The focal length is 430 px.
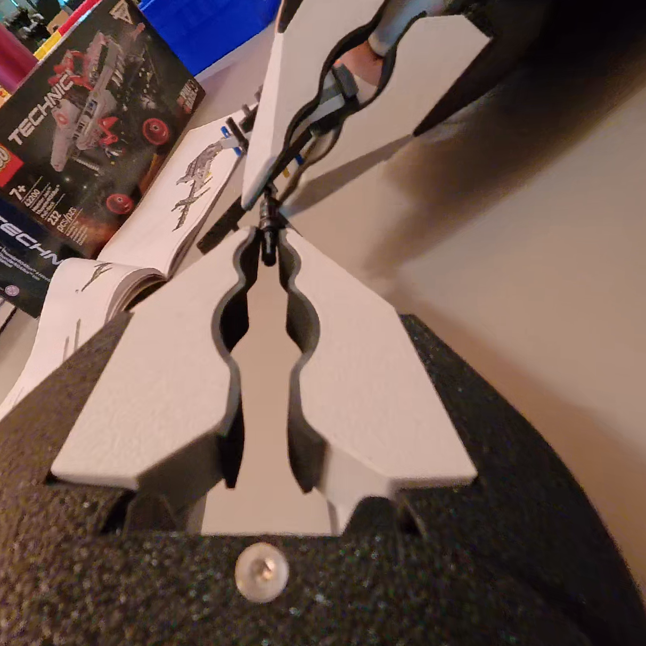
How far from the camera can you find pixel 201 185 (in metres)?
0.35

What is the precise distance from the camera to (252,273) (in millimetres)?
125

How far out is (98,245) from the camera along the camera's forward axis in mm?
379

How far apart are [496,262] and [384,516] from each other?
5.41 inches

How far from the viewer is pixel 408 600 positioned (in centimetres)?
5.3

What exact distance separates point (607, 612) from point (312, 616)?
3.5cm

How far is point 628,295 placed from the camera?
0.488ft

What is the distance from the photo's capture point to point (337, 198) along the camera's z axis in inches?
9.74

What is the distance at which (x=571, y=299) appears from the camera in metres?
0.16

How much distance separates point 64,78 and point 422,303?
1.261 feet

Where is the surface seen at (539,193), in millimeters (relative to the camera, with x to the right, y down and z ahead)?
(86, -55, 183)

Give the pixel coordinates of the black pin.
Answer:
(266, 238)

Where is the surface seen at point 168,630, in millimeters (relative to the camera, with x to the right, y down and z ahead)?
(-17, 32, 47)

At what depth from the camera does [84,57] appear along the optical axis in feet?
1.17
